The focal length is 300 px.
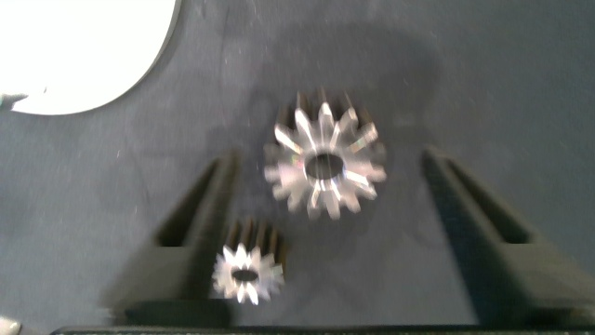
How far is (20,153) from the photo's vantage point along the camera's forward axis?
0.15m

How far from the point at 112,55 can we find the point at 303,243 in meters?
0.13

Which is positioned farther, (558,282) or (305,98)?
(305,98)

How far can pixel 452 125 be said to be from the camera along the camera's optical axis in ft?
0.47

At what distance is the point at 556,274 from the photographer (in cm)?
6.7

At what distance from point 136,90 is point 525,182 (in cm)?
19.9

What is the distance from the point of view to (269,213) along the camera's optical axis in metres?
0.17

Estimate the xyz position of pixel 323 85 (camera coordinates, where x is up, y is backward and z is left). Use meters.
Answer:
(0.037, -0.134, -0.010)

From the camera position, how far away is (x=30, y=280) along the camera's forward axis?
19.8cm

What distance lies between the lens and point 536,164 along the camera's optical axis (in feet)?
0.50

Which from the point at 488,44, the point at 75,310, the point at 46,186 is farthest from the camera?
the point at 75,310

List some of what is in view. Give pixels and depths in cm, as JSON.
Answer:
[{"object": "larger gear", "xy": [323, 167], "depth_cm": 11.9}]

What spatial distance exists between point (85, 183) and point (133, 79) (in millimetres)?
70

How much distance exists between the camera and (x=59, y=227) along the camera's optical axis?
17.6 centimetres

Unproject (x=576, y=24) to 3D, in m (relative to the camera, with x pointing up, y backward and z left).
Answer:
(0.058, -0.122, -0.111)

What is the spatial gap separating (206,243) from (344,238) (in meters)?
0.11

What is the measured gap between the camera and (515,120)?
0.14m

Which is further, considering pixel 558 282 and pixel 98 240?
pixel 98 240
